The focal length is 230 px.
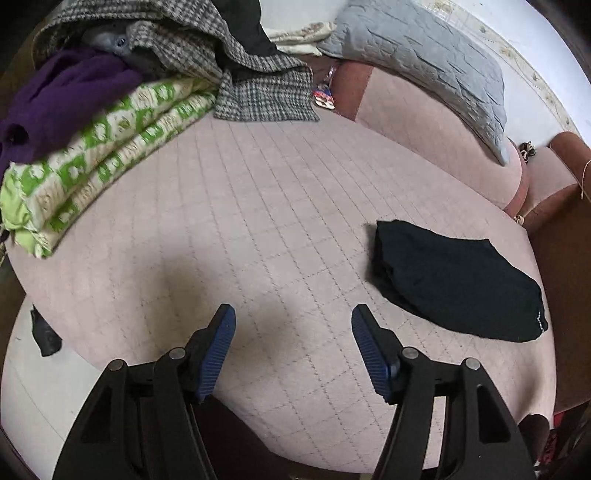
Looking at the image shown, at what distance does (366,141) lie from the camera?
48.2 centimetres

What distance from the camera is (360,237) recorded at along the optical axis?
302 millimetres

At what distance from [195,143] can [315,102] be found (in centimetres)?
36.7

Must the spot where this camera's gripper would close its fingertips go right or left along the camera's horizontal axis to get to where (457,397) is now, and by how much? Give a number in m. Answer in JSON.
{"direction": "right", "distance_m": 0.058}

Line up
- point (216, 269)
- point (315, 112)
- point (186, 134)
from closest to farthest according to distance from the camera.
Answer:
point (216, 269) → point (186, 134) → point (315, 112)

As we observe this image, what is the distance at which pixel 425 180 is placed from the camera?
45.0cm

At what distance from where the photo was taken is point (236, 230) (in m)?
0.259

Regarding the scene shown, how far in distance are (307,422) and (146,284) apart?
209mm

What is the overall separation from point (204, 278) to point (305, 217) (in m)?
0.152

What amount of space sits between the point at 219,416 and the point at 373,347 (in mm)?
159

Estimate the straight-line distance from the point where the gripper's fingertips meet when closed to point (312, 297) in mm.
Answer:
106

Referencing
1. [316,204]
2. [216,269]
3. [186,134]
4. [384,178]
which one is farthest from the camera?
[384,178]

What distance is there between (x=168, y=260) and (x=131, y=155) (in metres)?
0.195

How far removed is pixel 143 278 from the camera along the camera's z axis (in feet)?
0.651

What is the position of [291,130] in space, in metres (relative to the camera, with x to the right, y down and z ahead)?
(-0.003, -0.245, 0.428)

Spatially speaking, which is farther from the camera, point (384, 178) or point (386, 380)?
point (384, 178)

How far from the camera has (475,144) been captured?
470mm

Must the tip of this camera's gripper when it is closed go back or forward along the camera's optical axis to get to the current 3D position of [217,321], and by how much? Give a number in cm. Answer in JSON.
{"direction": "back", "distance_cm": 3.7}

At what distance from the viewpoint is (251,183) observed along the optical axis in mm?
310

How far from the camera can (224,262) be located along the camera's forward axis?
232 mm

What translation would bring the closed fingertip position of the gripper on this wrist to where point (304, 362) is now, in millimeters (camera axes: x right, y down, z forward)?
(11, 74, 64)

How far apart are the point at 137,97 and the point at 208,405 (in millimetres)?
395

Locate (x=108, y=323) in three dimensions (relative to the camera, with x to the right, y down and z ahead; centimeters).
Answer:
(-19.1, 7.8, 16.6)

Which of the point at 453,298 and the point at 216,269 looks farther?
the point at 453,298

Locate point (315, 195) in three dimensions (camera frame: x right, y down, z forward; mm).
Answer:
(32, -77, 327)

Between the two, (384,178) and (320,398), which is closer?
(320,398)

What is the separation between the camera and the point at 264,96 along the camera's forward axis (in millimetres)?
430
